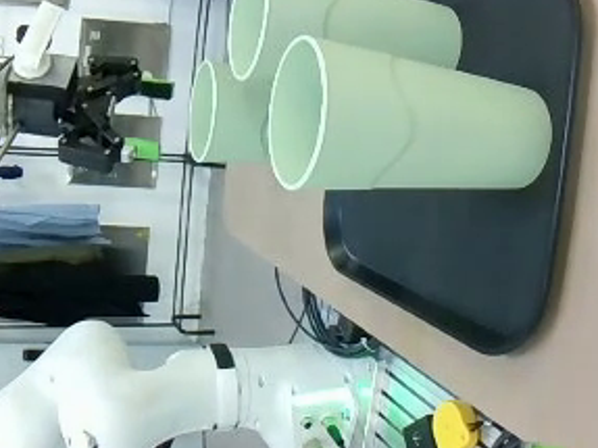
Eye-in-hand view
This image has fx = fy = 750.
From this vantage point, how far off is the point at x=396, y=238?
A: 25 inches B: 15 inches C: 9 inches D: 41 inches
A

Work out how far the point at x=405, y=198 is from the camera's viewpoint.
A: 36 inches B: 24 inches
B

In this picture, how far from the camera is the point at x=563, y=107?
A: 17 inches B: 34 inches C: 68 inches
A

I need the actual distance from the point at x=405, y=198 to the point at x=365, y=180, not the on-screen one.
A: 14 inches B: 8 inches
B

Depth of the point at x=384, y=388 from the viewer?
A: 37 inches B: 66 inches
A

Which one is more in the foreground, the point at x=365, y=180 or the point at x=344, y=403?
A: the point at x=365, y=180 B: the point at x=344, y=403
A

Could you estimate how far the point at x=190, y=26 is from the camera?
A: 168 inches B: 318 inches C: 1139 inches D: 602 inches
A

